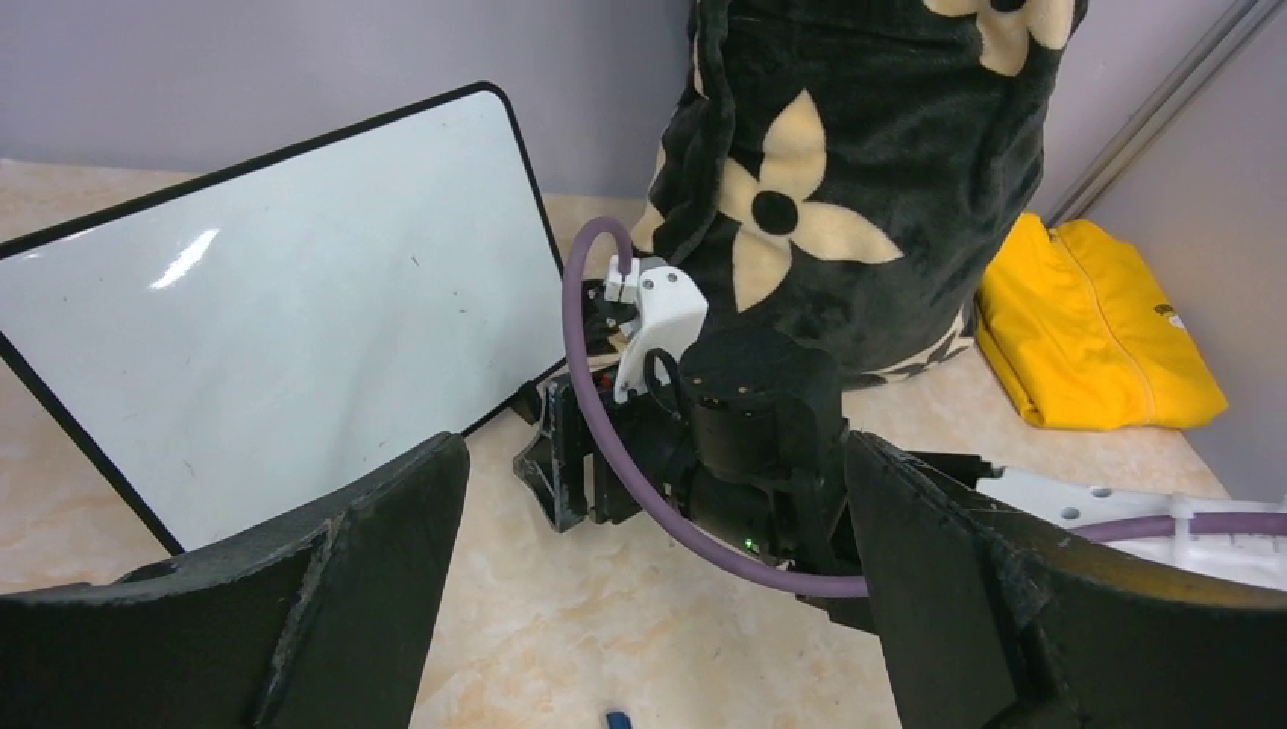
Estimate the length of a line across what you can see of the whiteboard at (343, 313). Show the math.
Actual span ~ 29.6 cm
Edge pixels: (53, 412), (553, 242)
Apparent span = sqrt((553 - 53)**2 + (412 - 242)**2) = 528 px
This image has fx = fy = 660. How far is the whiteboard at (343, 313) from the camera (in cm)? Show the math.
Distance from the camera = focal length * actual span / apparent span = 660 * 29.6 / 528 = 37.0 cm
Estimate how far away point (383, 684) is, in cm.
10.6
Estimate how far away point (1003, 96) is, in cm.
40.4
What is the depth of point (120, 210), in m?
0.302
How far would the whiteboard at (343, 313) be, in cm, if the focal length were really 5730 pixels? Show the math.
Distance from the camera = focal length * actual span / apparent span = 5730 * 29.6 / 528 = 321.2 cm
